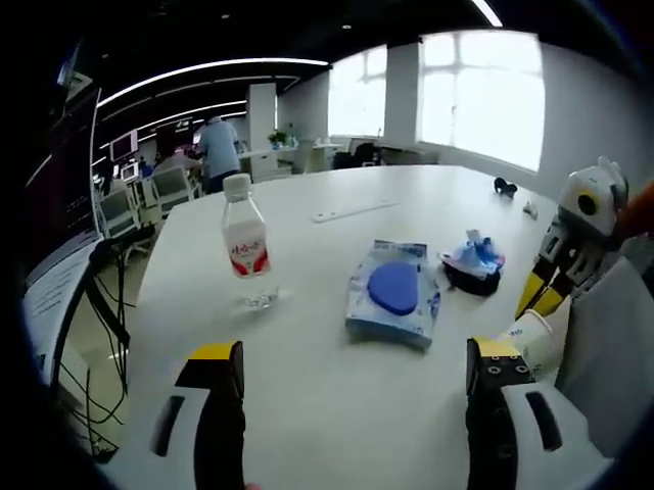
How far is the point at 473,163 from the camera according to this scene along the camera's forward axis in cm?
209.6

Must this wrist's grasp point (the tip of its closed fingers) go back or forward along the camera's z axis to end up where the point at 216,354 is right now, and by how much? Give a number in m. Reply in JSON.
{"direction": "back", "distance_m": 0.041}

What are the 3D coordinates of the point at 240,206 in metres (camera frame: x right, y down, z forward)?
(-0.116, -0.049, 0.212)

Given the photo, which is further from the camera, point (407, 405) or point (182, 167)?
point (182, 167)

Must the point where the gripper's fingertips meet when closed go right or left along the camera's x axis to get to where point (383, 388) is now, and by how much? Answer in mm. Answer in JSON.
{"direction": "right", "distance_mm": 39}

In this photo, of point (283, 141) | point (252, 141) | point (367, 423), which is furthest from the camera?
point (252, 141)

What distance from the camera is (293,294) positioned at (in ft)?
1.006

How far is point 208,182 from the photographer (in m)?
2.096

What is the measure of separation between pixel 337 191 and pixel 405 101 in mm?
2770

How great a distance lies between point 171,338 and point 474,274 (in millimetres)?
458

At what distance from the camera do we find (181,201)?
1837 millimetres

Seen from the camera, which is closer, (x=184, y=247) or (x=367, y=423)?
(x=367, y=423)

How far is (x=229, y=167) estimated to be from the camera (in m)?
2.039

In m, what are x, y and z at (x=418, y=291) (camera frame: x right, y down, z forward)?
(0.105, 0.059, 0.305)

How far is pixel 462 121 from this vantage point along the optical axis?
2.020m

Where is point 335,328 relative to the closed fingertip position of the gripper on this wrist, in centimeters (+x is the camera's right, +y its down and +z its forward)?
(-1.2, 4.4, 13.2)

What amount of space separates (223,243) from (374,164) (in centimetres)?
270.1

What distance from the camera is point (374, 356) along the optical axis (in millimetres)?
221

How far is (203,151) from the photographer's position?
73.43 inches

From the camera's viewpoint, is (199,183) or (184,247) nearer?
(184,247)

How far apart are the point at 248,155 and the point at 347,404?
3233mm

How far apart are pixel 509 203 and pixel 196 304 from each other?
1170mm

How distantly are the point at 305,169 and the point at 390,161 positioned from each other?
4.538 feet

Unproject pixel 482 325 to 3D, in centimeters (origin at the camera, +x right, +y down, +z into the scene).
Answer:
(18.9, 10.3, 24.8)

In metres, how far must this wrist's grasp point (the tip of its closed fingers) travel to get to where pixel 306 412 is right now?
0.114

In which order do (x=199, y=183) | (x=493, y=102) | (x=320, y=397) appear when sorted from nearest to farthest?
(x=320, y=397), (x=493, y=102), (x=199, y=183)

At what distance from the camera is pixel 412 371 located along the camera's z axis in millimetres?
202
